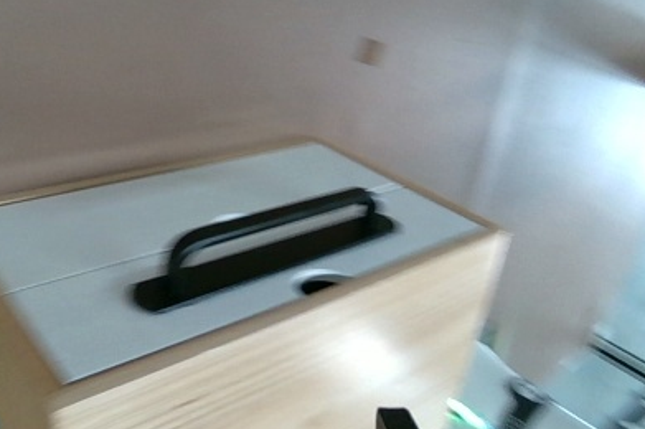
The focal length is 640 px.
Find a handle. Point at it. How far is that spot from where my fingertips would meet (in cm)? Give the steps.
Where the fingertips would meet: at (191, 423), depth ≈ 16.4 cm
Handle: at (269, 246), depth ≈ 39.6 cm
Ahead = object depth - fingertip depth = 39.6 - 16.4 = 23.2 cm
Right of the fingertips ≈ 3.4 cm
Down from the fingertips ≈ -2.2 cm
Straight-line distance = sqrt(ahead^2 + right^2 + down^2) = sqrt(23.2^2 + 3.4^2 + (-2.2)^2) = 23.6 cm
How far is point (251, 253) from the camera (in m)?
0.39
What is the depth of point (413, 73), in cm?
66.7
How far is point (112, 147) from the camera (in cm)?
48.1
